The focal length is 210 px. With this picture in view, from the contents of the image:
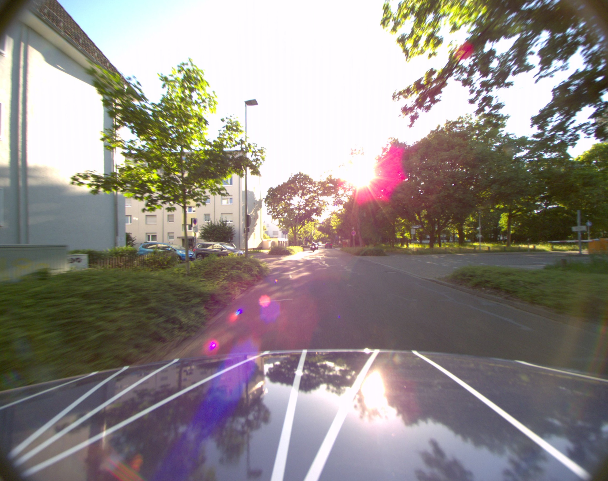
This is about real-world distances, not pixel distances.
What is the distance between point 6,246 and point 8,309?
8.88 meters

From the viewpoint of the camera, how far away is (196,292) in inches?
201

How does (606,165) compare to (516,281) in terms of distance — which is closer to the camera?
(516,281)

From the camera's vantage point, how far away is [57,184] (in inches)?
362

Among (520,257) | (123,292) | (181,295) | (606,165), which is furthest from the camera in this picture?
(606,165)

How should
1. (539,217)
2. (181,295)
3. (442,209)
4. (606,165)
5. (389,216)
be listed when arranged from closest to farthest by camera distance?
(181,295) → (442,209) → (389,216) → (606,165) → (539,217)

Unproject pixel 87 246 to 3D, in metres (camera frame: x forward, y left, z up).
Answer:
(10.35, 10.54, -0.20)

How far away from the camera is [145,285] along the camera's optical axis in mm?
4640

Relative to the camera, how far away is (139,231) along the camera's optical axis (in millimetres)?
32484

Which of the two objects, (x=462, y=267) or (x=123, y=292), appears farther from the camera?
(x=462, y=267)

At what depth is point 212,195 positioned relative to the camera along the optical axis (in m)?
6.48

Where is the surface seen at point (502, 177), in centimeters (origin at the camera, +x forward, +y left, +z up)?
(1859, -1713, 570)

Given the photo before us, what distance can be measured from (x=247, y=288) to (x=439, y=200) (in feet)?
64.6

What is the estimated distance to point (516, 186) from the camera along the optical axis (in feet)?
59.5

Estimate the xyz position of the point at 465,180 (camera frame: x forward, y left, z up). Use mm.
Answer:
(21795, -16347, 6388)

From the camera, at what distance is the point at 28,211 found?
8.24 m

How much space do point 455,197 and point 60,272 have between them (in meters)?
25.3

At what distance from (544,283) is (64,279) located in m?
10.7

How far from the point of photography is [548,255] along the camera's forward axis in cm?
1787

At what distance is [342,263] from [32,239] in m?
15.8

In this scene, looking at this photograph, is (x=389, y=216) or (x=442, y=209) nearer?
(x=442, y=209)

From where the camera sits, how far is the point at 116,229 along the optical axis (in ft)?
38.5

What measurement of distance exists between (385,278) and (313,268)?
16.1ft
